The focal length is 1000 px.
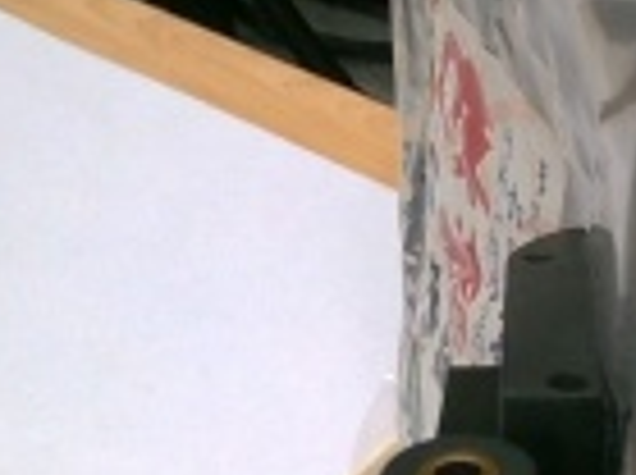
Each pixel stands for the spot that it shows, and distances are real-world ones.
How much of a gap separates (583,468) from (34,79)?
0.56 metres

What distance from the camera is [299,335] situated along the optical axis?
432 millimetres

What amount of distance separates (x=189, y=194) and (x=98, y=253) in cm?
5.3

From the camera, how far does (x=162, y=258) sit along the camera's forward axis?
477 mm

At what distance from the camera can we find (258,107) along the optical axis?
1.893 feet

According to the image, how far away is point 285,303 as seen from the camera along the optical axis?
447 millimetres

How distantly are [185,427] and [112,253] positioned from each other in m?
0.11

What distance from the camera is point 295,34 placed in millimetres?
1701

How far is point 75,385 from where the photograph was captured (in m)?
0.42

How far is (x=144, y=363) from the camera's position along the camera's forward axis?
16.95 inches

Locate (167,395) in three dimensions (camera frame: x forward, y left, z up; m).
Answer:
(0.415, 0.056, -0.062)

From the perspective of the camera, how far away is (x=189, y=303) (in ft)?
1.49

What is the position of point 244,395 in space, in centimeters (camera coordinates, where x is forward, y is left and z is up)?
(41.0, 2.7, -6.2)

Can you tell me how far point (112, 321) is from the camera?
44.9cm

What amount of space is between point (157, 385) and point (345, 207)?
12.7cm

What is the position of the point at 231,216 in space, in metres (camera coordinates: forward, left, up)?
(0.494, 0.038, 0.010)
